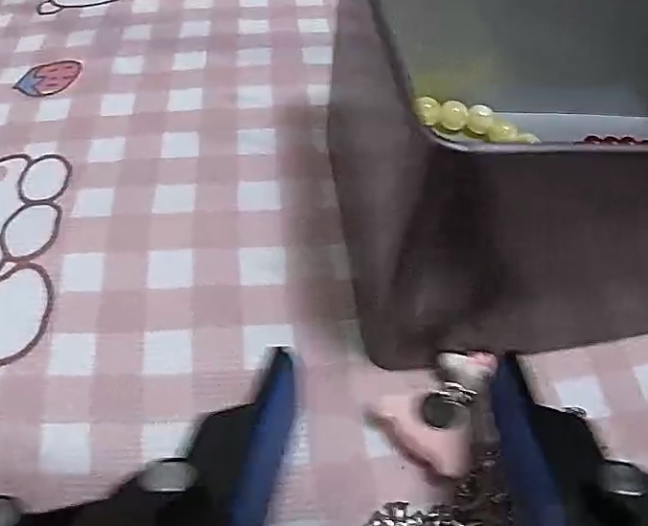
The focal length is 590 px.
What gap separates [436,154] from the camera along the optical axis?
8.6 centimetres

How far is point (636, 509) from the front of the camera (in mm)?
66

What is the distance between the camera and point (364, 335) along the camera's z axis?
0.138 meters

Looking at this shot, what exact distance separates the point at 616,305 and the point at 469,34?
0.095m

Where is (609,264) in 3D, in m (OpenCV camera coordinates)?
(0.060, 0.001, 0.114)

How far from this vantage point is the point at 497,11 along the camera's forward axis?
163 mm

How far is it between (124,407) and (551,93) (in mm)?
169

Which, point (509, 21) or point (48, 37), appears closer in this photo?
point (509, 21)

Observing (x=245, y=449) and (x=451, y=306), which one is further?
(x=451, y=306)

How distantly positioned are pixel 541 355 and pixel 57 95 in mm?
182

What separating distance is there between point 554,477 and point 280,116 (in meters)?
0.146

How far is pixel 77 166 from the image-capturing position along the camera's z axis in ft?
0.562

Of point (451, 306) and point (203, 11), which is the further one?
point (203, 11)

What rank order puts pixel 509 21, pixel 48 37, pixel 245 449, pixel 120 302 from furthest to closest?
pixel 48 37, pixel 509 21, pixel 120 302, pixel 245 449

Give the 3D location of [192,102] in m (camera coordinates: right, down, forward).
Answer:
(-0.046, -0.054, 0.193)

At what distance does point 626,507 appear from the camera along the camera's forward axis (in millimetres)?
67

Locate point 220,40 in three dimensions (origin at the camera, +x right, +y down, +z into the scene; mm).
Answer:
(-42, -86, 218)

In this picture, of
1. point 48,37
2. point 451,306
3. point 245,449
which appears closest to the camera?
point 245,449

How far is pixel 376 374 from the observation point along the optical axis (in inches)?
5.35

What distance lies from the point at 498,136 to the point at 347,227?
0.064 m

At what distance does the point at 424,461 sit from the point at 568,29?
0.141 meters

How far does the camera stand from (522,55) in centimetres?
17.7

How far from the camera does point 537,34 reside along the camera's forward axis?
0.170 metres
